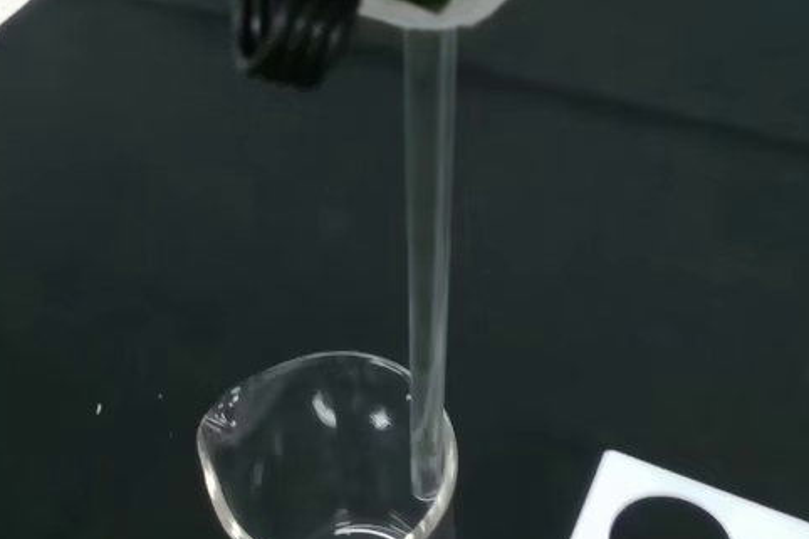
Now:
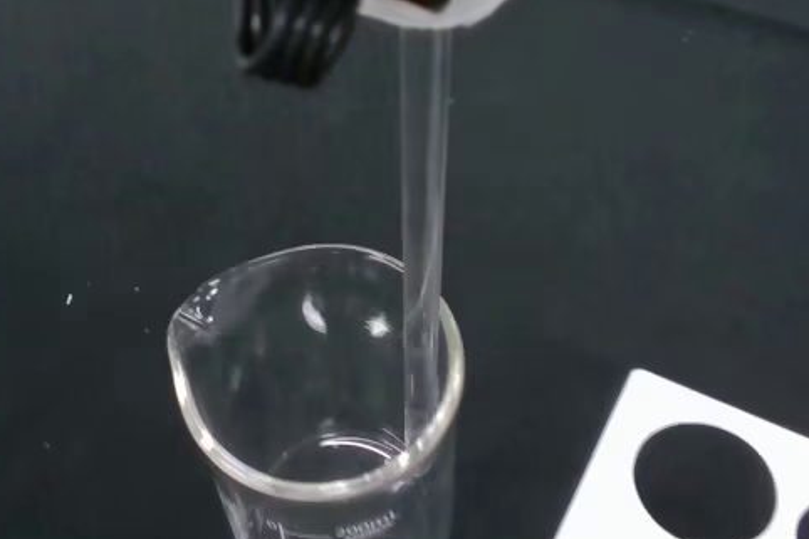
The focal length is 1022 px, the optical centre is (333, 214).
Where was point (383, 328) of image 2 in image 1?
[385, 421]
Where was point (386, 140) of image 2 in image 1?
[381, 247]
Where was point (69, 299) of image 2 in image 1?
[98, 409]
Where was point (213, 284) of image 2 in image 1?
[235, 392]
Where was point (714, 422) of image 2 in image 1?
[677, 494]
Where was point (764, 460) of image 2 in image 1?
[722, 526]
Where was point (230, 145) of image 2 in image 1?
[239, 258]
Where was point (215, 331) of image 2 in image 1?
[238, 434]
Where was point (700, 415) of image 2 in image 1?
[665, 488]
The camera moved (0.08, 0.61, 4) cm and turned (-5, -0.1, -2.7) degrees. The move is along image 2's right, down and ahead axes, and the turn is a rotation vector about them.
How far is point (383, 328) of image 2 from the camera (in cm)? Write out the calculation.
Same point in image 1: (385, 421)
Lens distortion: small
Corrected for the turn = (385, 421) rotated by (5, 0.1, 2.7) degrees = (378, 332)
Disparity in x = 378 − 383 = -5 px, too small to triangulate
Depth ≈ 26.4 cm
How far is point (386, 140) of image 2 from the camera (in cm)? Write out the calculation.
Same point in image 1: (381, 247)
Lens distortion: small
Corrected for the turn = (381, 247) rotated by (5, 0.1, 2.7) degrees = (383, 160)
Disparity in y = 160 − 140 = 20 px
Pixels from centre = 160 − 214 = -54 px
Depth = (focal length × move down − pixels from centre × move ahead) ÷ disparity = (1022 × 0.61 − (-54) × 4) ÷ 20 = (623.42 − (-216)) ÷ 20 = 839.42 ÷ 20 = 42.0 cm
